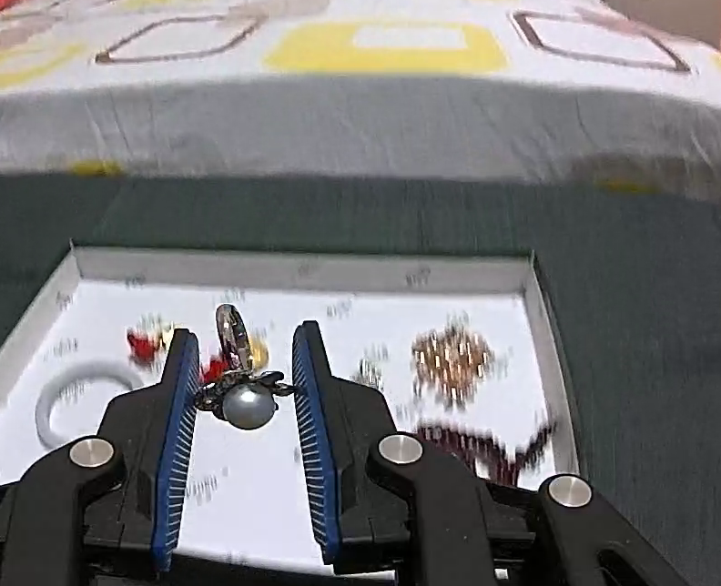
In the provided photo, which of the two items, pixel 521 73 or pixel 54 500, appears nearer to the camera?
pixel 54 500

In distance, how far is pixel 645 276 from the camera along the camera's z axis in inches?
15.49

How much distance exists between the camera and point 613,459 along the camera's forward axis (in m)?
0.28

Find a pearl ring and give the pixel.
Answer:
(246, 403)

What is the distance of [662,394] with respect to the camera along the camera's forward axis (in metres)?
0.30

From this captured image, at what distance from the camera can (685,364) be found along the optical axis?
0.32m

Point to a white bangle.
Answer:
(85,399)

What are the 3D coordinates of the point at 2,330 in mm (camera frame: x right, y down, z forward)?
(-254, 36, 343)

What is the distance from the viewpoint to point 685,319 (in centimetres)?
35.0

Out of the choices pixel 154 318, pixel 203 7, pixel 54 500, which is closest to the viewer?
pixel 54 500

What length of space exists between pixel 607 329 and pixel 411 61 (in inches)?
12.90

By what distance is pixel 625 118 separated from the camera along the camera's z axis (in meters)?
0.48

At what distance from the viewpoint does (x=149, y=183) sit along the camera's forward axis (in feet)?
1.75

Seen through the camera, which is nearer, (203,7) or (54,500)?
(54,500)

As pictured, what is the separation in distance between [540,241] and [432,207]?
0.334 ft

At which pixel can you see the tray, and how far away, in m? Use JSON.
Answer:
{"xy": [542, 329], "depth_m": 0.325}

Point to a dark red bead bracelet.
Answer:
(476,444)

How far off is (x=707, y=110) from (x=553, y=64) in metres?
0.18

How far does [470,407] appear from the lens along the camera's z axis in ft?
1.00

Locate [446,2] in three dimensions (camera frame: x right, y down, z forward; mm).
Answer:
(148, -433, 767)

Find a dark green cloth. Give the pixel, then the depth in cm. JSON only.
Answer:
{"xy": [695, 462], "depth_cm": 26.4}

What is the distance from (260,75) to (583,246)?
34.6 cm
